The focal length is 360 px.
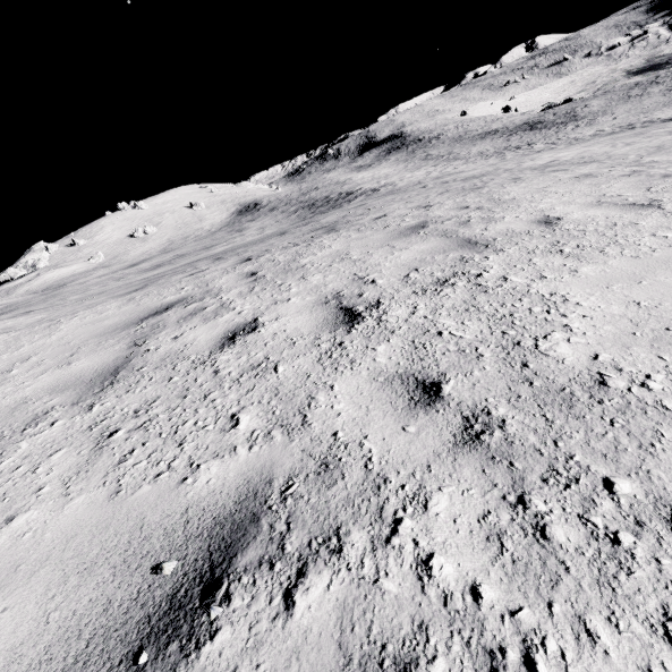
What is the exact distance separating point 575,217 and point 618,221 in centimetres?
59

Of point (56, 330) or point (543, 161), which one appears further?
point (543, 161)

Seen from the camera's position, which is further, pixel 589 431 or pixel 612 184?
pixel 612 184

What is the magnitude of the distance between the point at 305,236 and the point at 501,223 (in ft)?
15.2

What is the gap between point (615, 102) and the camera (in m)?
55.0

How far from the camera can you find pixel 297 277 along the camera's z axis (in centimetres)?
483

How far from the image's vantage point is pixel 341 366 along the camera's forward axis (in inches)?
97.5

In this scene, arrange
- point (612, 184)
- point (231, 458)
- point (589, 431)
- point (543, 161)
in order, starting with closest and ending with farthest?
point (589, 431) → point (231, 458) → point (612, 184) → point (543, 161)

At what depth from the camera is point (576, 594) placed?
1.04 metres

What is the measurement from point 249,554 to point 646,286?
3.08 m

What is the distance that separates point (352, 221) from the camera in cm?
897

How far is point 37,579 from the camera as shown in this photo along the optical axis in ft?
4.78

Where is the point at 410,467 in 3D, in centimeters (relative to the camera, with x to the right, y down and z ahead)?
(33, 57, 157)

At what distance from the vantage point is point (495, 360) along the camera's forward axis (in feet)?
7.06

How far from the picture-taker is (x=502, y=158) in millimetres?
40882

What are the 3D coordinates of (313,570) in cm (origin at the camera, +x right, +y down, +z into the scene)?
(-8, 82, 126)

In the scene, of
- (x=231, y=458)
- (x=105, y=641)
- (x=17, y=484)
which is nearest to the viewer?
(x=105, y=641)

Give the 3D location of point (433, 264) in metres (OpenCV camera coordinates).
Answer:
(1.09, -0.80, 4.09)

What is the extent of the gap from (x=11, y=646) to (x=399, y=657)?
1.34 metres

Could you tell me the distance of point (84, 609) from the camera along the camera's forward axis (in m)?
1.30

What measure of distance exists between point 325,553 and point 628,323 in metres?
2.22

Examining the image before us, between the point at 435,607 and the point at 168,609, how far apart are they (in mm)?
906

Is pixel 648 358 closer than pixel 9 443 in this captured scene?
Yes
